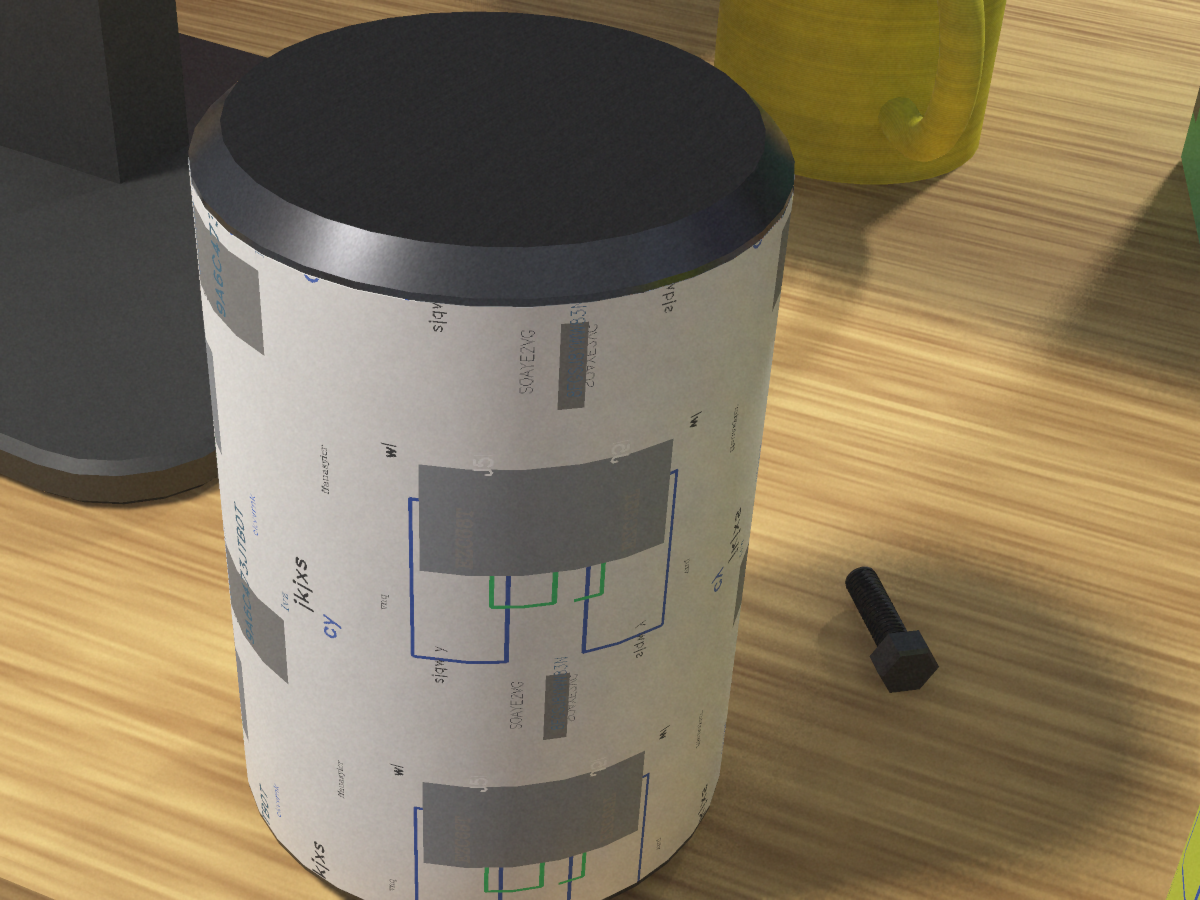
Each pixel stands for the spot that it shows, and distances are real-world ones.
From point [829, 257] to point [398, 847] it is 0.219 m.
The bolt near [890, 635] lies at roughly 0.292 m from the camera.
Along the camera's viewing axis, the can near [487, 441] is 0.197 m out.
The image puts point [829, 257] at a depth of 0.415 m.
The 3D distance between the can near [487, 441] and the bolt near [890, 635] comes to 0.117 m.
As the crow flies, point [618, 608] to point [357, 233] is 0.059 m.
